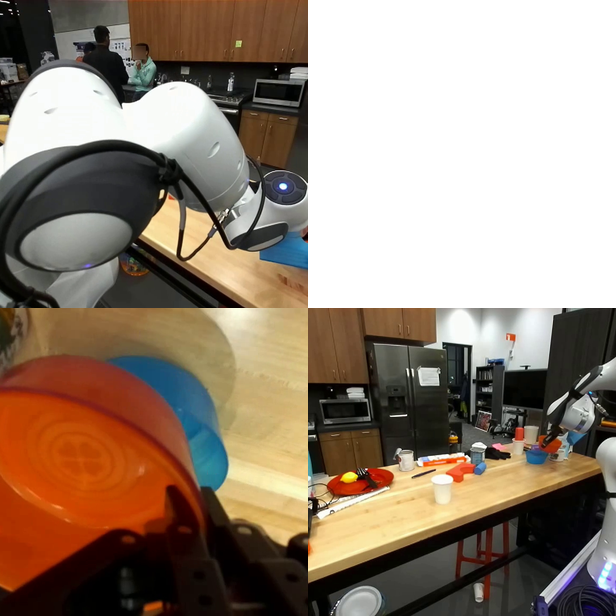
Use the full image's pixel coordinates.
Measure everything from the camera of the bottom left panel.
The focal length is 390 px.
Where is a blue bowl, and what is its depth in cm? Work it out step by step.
Pixel: (188, 404)
Endpoints: (143, 356), (227, 470)
Size in the image = √((227 - 143)² + (470 - 356)²) = 142 px
Real size ≈ 8.5 cm
Depth = focal length × real size / size in the image = 390 × 8.5 / 142 = 23.3 cm
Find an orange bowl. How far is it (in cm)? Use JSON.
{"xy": [79, 459], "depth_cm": 20.0}
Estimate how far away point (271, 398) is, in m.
0.245
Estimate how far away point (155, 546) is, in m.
0.125
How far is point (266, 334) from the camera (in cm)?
21.0
